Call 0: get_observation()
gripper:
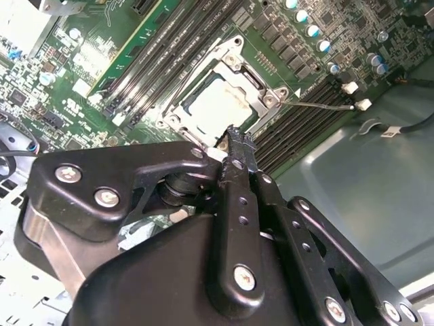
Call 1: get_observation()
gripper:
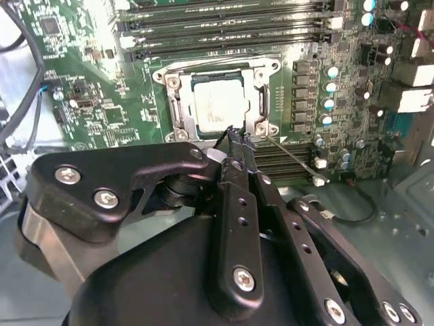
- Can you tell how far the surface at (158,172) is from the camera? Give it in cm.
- approximately 9.3 cm
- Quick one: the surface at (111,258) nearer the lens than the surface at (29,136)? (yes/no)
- yes
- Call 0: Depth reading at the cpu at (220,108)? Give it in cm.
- approximately 22.5 cm
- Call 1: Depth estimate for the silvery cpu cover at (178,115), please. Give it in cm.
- approximately 22.8 cm
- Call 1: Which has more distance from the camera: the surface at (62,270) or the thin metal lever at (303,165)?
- the thin metal lever at (303,165)
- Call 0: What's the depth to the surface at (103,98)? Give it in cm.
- approximately 21.5 cm
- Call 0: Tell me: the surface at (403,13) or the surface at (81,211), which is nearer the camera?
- the surface at (81,211)
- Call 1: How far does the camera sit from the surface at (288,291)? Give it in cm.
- approximately 7.3 cm
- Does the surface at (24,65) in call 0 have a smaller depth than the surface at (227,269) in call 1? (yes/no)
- no
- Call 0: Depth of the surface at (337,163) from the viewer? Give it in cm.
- approximately 22.5 cm
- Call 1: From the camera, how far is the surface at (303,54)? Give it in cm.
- approximately 21.1 cm
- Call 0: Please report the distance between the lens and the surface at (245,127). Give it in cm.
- approximately 23.6 cm
